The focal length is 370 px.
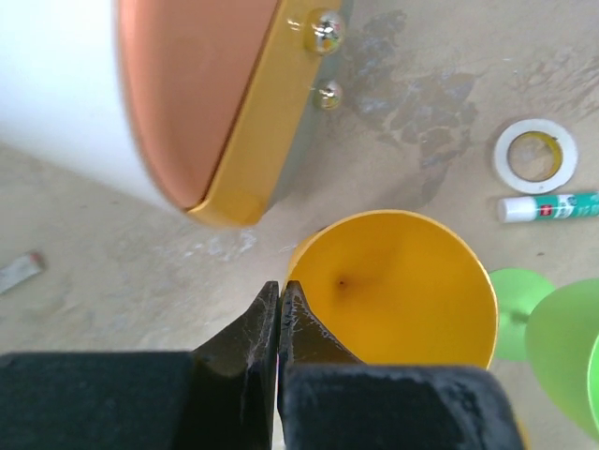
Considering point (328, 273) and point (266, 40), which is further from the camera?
point (328, 273)

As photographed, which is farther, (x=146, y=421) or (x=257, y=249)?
(x=257, y=249)

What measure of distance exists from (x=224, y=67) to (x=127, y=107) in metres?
0.04

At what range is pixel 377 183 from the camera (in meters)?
0.32

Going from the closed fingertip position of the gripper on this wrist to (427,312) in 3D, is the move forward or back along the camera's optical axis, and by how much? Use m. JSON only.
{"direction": "forward", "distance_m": 0.020}

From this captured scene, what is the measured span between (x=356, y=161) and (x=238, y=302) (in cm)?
16.3

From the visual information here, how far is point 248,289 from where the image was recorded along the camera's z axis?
1.070 feet

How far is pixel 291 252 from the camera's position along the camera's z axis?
1.064ft

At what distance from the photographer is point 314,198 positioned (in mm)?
323

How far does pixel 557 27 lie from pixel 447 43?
0.09 meters

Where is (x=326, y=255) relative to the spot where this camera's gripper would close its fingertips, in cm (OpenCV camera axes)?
(1.9, -1.2, 2.4)

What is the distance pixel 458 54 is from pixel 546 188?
13.6cm

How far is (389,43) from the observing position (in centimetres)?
32.3

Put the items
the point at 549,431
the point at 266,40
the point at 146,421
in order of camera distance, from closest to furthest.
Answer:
the point at 146,421, the point at 266,40, the point at 549,431

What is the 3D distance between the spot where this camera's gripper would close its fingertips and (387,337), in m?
0.07

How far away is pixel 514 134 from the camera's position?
29.4cm

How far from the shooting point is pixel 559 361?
0.513ft

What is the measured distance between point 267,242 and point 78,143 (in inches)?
8.12

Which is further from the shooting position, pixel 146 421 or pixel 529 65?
pixel 529 65

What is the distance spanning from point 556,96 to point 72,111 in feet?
1.14

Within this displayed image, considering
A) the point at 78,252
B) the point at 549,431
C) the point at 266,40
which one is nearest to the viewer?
the point at 266,40

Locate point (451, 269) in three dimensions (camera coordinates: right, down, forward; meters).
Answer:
(0.061, 0.017, 0.149)

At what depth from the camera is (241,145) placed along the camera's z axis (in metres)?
0.16

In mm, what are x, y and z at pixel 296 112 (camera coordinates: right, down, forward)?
(-5, -67, 213)

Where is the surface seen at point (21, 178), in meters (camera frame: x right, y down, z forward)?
(-0.287, -0.050, 0.366)

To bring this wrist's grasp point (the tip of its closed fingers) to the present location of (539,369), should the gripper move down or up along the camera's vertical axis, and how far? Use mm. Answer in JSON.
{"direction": "down", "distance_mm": 45}

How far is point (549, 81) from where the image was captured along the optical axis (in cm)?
30.2
